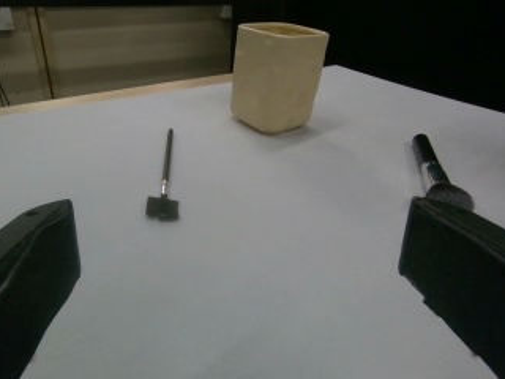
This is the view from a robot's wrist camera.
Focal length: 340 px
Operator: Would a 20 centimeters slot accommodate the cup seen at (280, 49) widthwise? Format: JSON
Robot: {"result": true}
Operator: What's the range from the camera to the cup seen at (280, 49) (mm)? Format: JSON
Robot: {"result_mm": 344}
